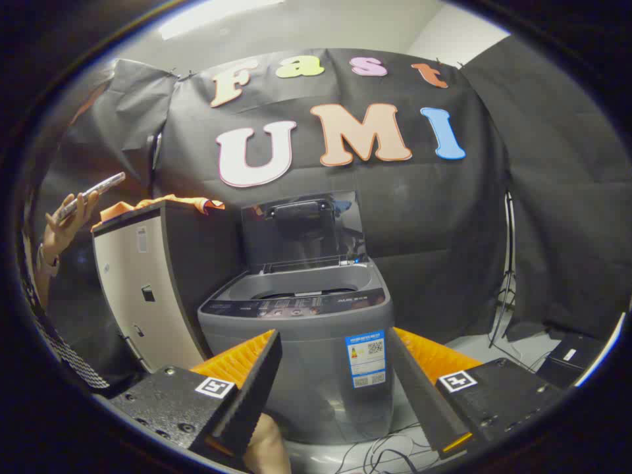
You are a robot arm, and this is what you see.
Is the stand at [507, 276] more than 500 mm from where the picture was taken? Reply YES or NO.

YES

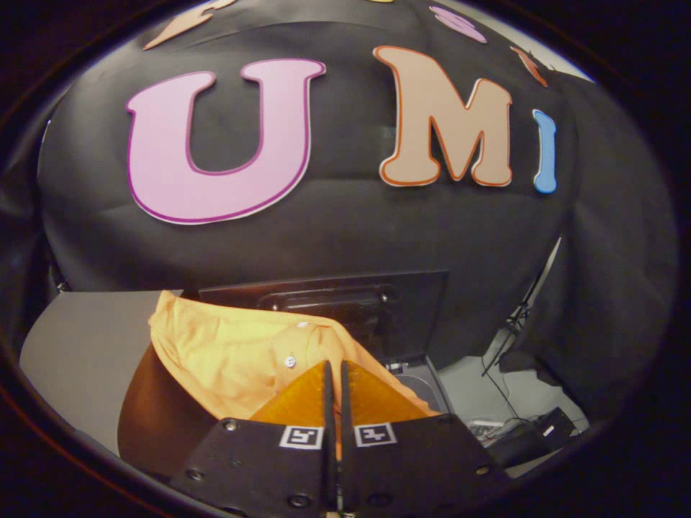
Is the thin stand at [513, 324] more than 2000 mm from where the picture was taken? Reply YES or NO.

NO

